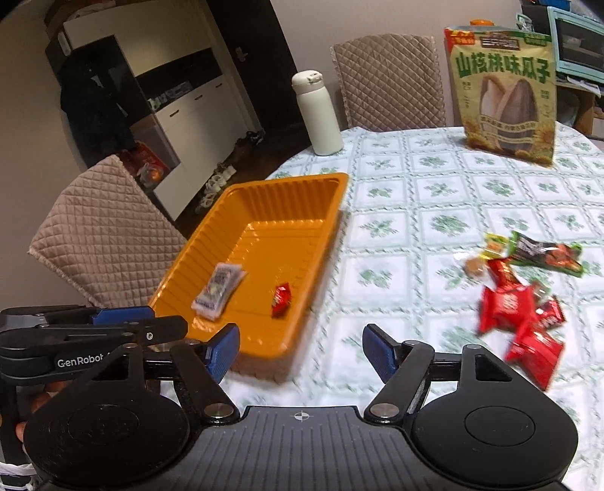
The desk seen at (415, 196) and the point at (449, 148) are 17.6 centimetres apart.
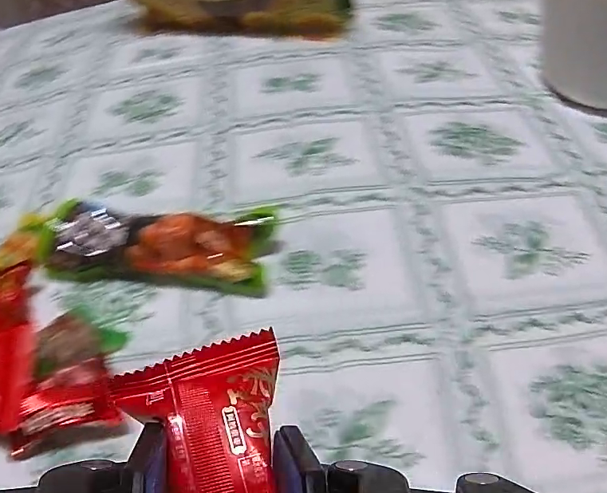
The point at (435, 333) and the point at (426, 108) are 17.3 centimetres apart.
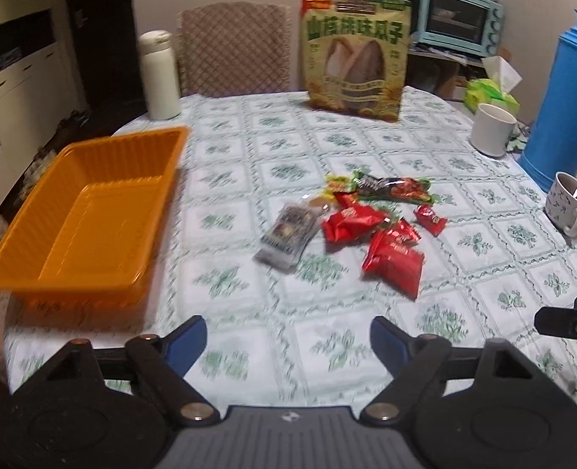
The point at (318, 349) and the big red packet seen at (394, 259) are 11.0 centimetres apart.
